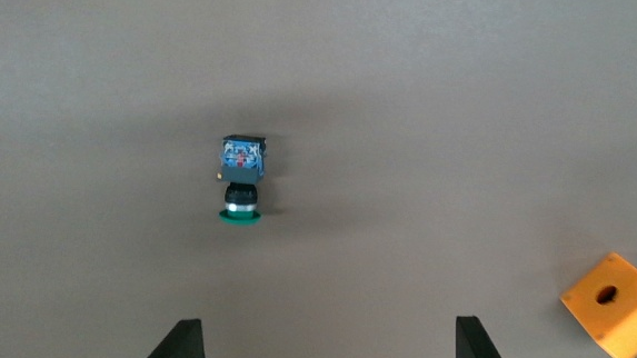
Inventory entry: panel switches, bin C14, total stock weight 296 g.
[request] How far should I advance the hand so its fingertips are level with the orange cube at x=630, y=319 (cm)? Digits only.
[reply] 18.5
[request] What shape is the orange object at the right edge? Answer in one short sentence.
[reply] It looks like a cube with a hole in one face.
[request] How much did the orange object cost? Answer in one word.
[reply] Unknown
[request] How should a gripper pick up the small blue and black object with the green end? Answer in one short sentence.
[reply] Grip it gently across its narrow body and avoid squeezing too hard.
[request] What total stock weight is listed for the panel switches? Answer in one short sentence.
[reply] The listed total stock weight is 296 g.
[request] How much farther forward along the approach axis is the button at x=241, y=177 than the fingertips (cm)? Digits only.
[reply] 22.2
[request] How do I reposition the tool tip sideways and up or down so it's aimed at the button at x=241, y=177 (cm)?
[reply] left: 9.0, then up: 2.7
